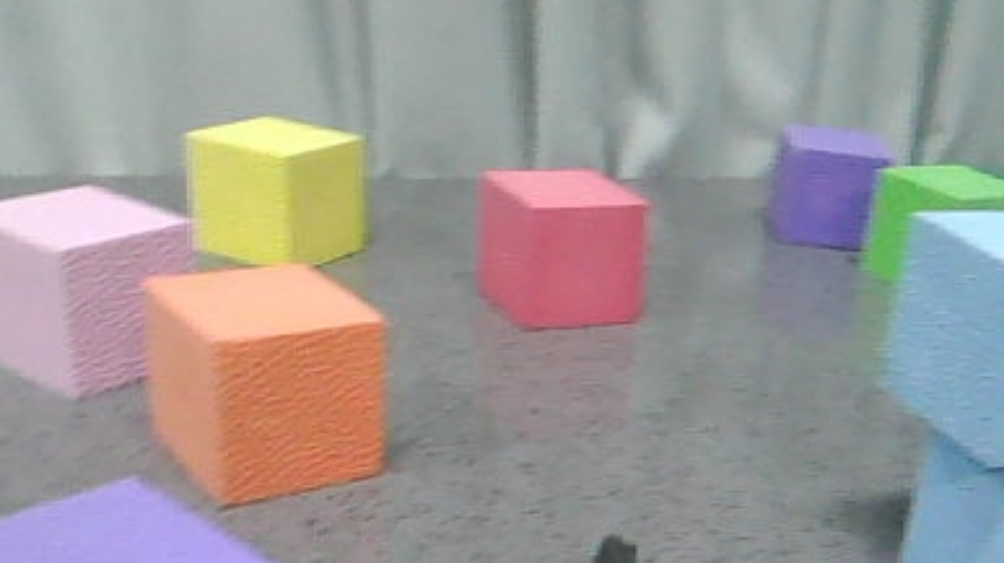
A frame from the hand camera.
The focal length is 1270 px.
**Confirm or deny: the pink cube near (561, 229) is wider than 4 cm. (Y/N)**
Y

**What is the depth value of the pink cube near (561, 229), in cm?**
57.9 cm

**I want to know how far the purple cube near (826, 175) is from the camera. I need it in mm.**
757 mm

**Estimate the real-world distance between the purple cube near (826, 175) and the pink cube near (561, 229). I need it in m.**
0.243 m

